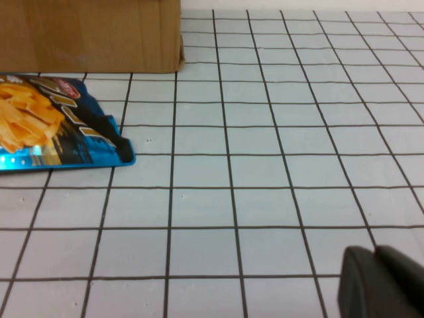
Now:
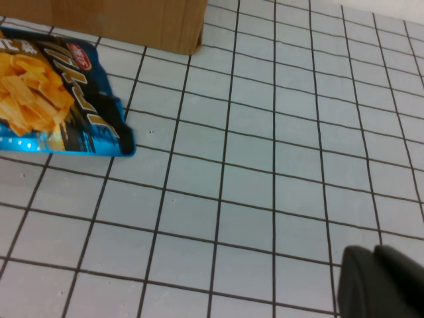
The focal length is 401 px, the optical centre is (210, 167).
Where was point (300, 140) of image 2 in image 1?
[302, 122]
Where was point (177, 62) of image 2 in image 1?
[164, 80]
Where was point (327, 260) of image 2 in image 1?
[363, 224]
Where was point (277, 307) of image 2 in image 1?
[319, 278]
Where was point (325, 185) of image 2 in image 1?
[340, 155]
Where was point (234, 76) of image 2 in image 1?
[223, 81]
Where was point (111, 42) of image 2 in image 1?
[97, 75]
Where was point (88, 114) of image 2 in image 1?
[80, 127]
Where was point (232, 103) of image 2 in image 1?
[225, 103]
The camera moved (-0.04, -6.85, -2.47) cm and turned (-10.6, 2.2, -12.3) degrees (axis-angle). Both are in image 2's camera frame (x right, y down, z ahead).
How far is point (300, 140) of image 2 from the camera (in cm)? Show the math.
Same point in image 1: (302, 122)
Lens distortion: small
Without the rotation = (302, 122) rotated by (10.6, -2.2, 12.3) degrees = (305, 66)
Disparity in y = 66 − 140 = -74 px
Pixels from centre = 66 − 167 = -101 px
Depth = (focal length × move down − pixels from centre × move ahead) / disparity = (401 × (-6.85) − (-101) × (-2.47)) / (-74) = (-2746.85 − 249.47) / (-74) = -2996.32 / (-74) = 40.5 cm
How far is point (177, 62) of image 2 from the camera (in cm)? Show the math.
Same point in image 1: (164, 80)
Lens distortion: small
Without the rotation = (164, 80) rotated by (10.6, -2.2, 12.3) degrees = (174, -12)
Disparity in y = -12 − 62 = -74 px
Pixels from centre = -12 − 167 = -179 px
Depth = (focal length × move down − pixels from centre × move ahead) / disparity = (401 × (-6.85) − (-179) × (-2.47)) / (-74) = (-2746.85 − 442.13) / (-74) = -3188.98 / (-74) = 43.1 cm
